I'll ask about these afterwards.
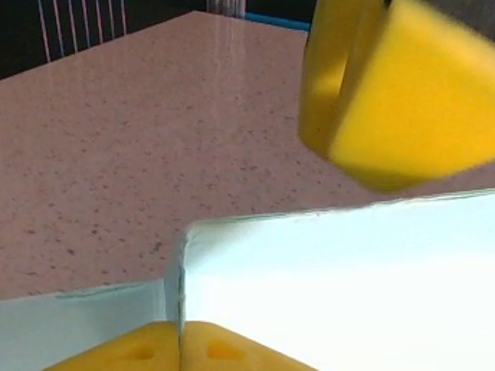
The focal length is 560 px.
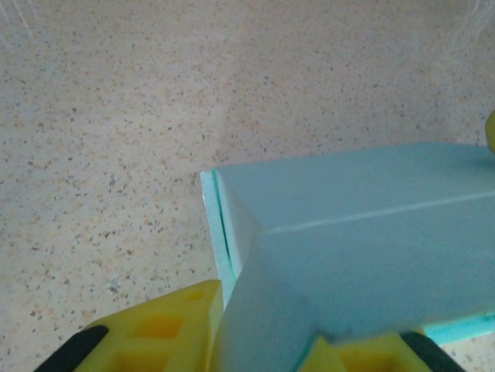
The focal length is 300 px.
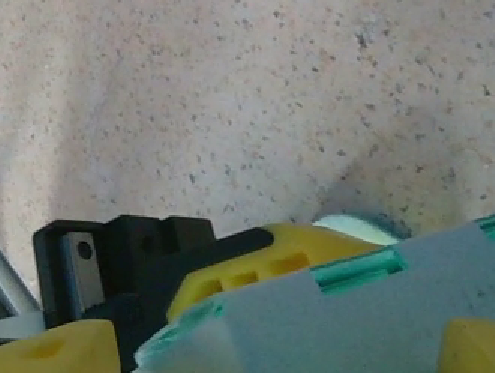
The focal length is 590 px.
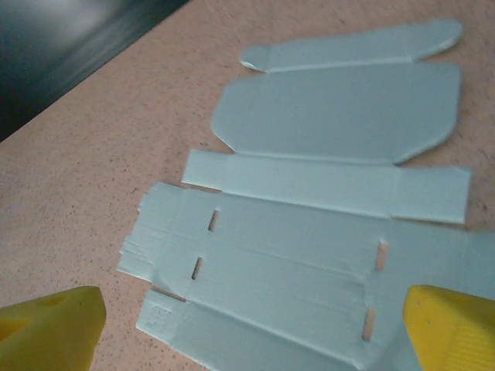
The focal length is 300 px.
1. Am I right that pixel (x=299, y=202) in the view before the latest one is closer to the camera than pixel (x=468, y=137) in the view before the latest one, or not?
no
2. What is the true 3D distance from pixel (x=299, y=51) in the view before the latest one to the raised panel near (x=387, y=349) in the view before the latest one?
4.9 in
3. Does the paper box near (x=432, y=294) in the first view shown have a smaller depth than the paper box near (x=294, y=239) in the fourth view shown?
yes
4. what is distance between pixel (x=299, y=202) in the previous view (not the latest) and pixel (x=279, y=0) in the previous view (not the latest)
2.9 in
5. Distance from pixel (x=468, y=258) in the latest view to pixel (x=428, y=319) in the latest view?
5.3 in
